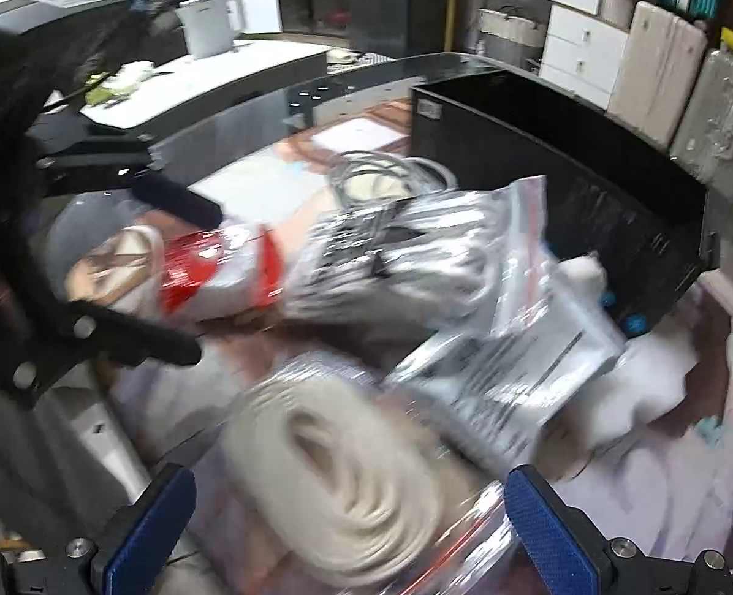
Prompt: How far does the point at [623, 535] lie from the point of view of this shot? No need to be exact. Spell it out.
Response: One hundred nine millimetres

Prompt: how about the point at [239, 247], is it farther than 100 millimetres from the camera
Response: Yes

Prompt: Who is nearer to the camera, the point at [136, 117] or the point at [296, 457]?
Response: The point at [296, 457]

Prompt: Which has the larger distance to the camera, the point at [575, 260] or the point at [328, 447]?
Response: The point at [575, 260]

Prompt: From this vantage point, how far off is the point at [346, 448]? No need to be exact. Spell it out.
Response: One hundred nineteen millimetres

